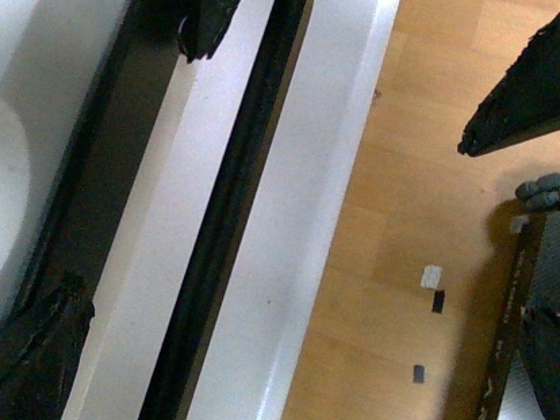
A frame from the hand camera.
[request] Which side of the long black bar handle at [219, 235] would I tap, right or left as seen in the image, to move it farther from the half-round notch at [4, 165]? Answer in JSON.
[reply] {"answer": "left"}
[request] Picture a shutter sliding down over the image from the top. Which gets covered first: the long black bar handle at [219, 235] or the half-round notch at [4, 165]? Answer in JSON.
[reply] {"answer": "the half-round notch"}
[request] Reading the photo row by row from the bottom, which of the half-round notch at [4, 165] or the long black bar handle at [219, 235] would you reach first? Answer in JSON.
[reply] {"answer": "the long black bar handle"}
